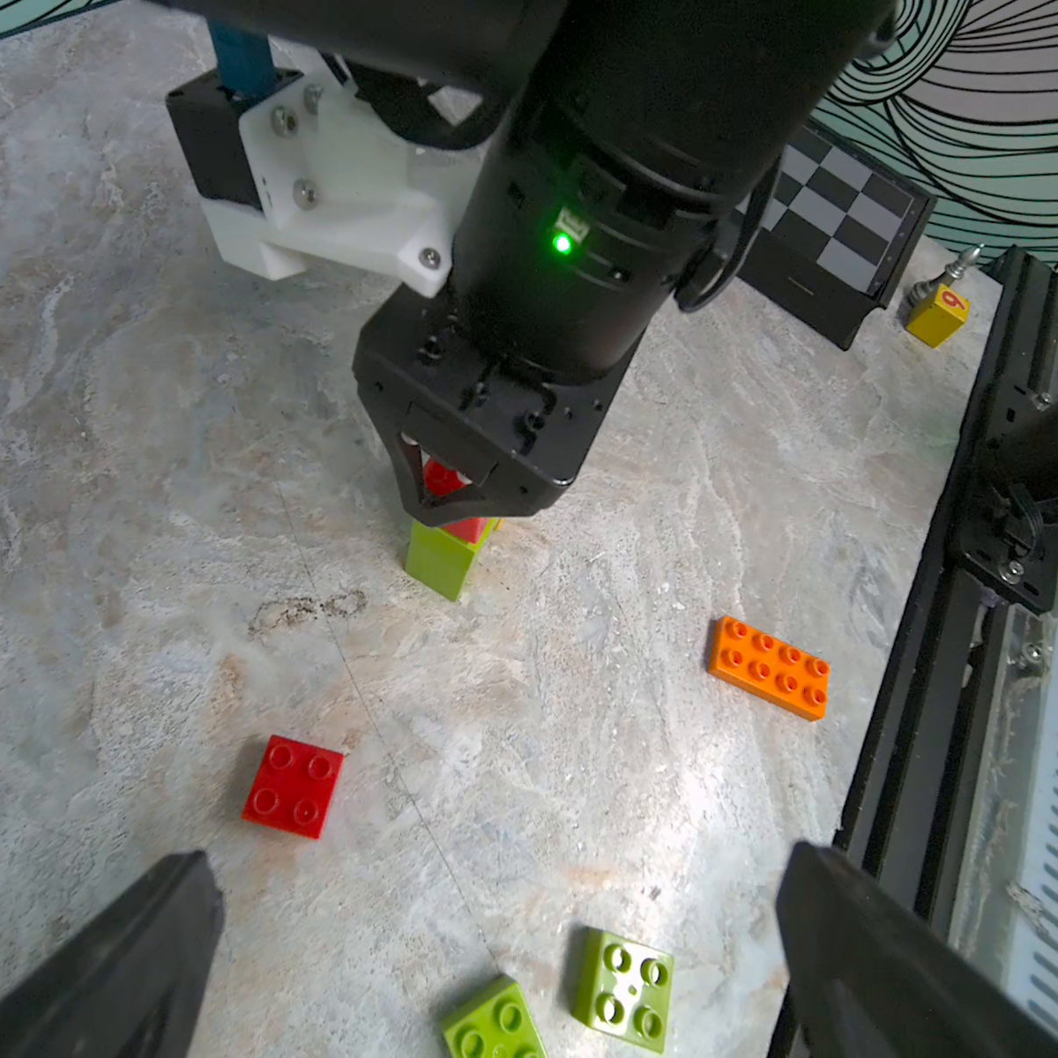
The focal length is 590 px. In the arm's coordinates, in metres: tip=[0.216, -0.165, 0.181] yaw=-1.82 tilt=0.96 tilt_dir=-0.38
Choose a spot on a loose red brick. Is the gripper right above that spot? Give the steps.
Loose red brick: pixel (293, 787)
Going straight down, the gripper lands at: (417, 873)
Offset right in the picture: about -0.054 m
Offset up in the picture: about 0.030 m
Picture right, in the arm's axes = (cos(yaw), sin(yaw)) = (cos(-1.82), sin(-1.82)) = (-0.247, -0.969)
Picture up, in the arm's axes = (-sin(yaw), cos(yaw)) = (0.969, -0.247)
Move = offset right * picture right + offset up * picture up = -0.054 * (-0.247, -0.969) + 0.030 * (0.969, -0.247) = (0.042, 0.045) m
Target = tip + move = (0.216, -0.165) + (0.042, 0.045) = (0.258, -0.120) m
Distance to move = sqrt(0.042^2 + 0.045^2) = 0.062 m
Lined up (within 0.02 m)? 0.062 >= 0.02, so no
